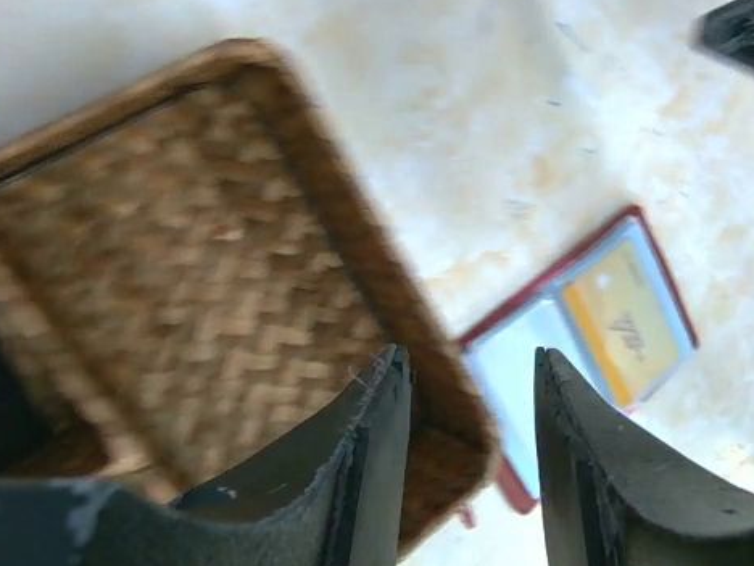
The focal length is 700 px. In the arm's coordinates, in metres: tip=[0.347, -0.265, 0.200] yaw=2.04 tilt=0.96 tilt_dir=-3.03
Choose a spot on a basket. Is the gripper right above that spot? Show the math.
Basket: pixel (190, 287)
Where the gripper would land: (288, 321)
Error right in the image: about -0.042 m
Error up in the image: about 0.015 m
Image right, in the arm's axes = (cos(yaw), sin(yaw)) = (cos(2.04), sin(2.04)) = (-0.452, 0.892)
Image up, in the arm's axes = (-sin(yaw), cos(yaw)) = (-0.892, -0.452)
Move = error right * image right + error up * image up = -0.042 * (-0.452, 0.892) + 0.015 * (-0.892, -0.452) = (0.006, -0.044) m
Goal = tip + move = (0.347, -0.265) + (0.006, -0.044) = (0.353, -0.309) m
Length of the move = sqrt(0.006^2 + (-0.044)^2) = 0.044 m
Lined up (within 0.02 m)? 0.044 >= 0.02, so no
